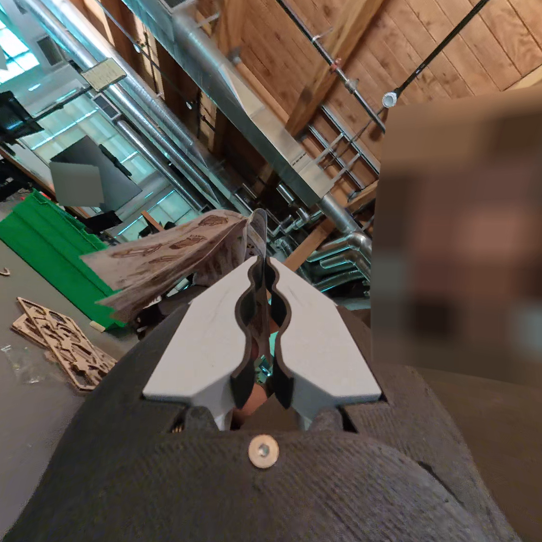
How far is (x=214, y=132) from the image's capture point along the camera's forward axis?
4.381m

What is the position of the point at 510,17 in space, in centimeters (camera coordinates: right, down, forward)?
(151.3, -160.4, 167.6)

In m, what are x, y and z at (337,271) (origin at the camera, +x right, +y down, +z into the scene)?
(1.068, 0.016, 4.050)

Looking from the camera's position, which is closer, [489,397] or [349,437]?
[349,437]

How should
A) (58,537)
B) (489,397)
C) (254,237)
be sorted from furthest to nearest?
(489,397)
(254,237)
(58,537)

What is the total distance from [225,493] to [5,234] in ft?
2.061

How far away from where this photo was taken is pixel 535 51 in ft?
5.570

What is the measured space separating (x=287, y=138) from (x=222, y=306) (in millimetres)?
3141

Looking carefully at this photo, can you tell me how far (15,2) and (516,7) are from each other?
25.166 feet

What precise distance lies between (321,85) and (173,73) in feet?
10.131

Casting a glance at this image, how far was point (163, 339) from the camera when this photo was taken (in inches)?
3.10

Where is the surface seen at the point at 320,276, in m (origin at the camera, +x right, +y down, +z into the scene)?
(0.856, 0.109, 4.363)

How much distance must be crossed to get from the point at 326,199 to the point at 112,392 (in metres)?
3.078

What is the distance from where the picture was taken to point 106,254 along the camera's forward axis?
0.179 meters

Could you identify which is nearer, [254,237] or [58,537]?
[58,537]

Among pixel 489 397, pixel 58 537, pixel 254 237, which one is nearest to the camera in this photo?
pixel 58 537

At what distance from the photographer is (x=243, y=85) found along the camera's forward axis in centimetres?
270.9

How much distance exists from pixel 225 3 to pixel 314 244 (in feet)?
8.699

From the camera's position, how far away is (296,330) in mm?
83

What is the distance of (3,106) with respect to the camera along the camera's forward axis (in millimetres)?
2259

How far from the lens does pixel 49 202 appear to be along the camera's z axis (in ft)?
1.571

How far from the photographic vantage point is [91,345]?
0.369m

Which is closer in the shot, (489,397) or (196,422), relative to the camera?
(196,422)
